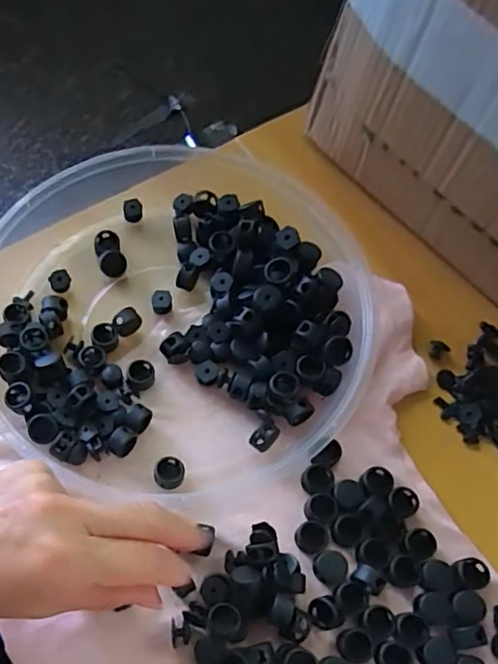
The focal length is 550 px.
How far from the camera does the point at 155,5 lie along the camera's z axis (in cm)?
134.1

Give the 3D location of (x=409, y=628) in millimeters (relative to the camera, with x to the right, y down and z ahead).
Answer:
(83, 158, 282)

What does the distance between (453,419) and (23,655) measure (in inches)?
11.21

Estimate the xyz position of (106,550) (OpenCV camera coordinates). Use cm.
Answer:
(-5.8, 9.0, 20.6)

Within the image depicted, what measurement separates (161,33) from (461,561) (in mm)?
1299

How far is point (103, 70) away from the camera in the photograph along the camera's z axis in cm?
129.1

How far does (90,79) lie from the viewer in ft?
4.21

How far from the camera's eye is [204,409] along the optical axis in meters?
0.34

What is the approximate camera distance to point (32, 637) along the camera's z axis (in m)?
0.25

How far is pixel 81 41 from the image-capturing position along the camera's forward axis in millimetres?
1289

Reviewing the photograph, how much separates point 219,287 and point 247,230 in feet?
0.13

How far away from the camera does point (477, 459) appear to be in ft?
1.15

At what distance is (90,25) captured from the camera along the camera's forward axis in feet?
4.34

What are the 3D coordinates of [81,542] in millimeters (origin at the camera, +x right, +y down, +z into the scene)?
(-67, 85, 200)

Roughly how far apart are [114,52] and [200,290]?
108.7 cm

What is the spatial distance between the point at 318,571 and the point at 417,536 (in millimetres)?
58

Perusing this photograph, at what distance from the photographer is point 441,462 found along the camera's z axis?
346 millimetres

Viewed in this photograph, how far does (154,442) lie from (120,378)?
1.72 inches
